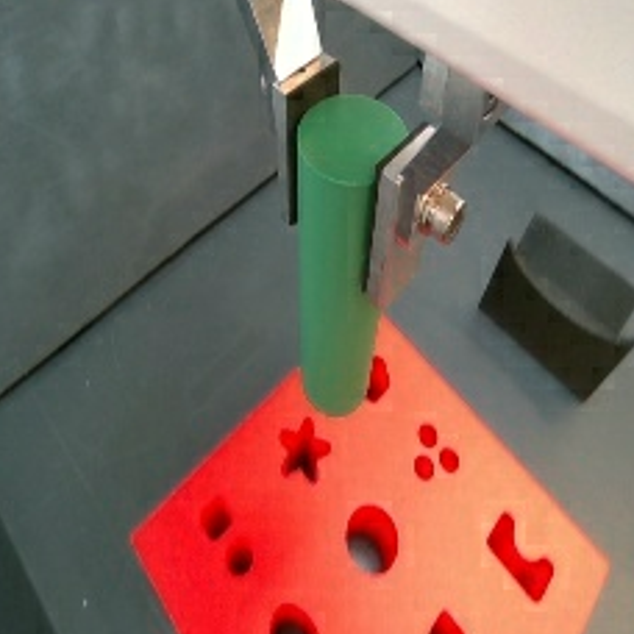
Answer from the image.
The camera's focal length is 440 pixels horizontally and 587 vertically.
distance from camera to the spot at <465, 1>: 2.7 in
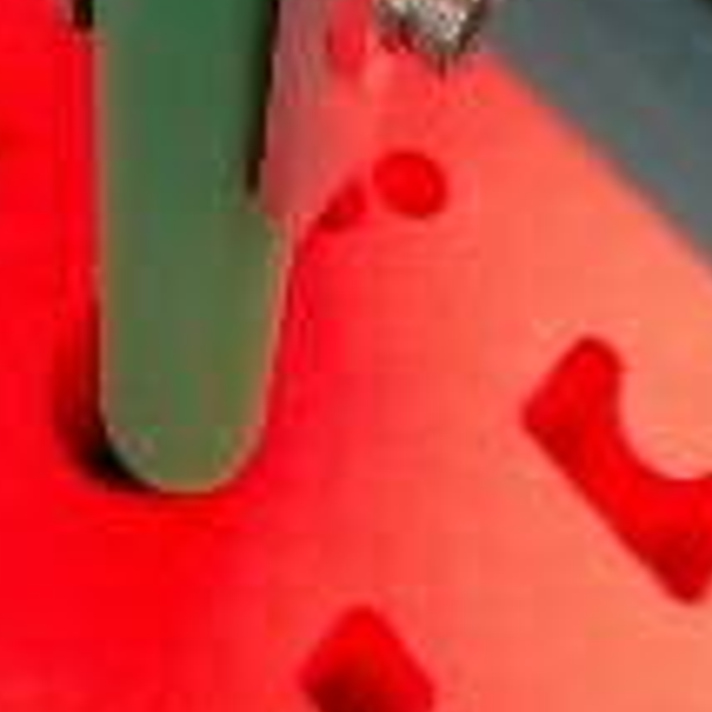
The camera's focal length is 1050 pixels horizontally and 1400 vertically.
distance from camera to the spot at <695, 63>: 13.7 in
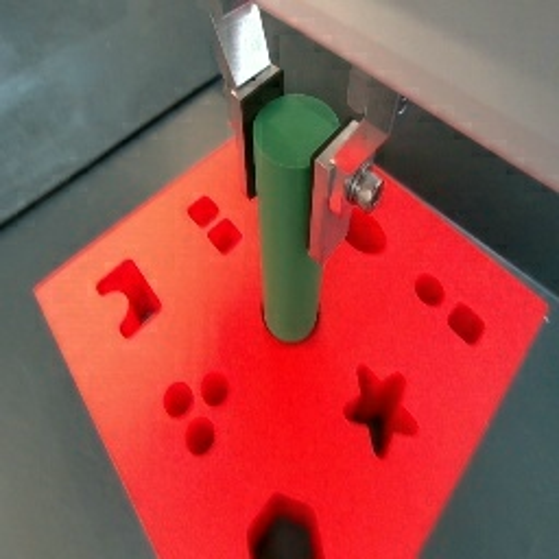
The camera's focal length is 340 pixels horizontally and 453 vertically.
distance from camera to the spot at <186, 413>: 7.0 in
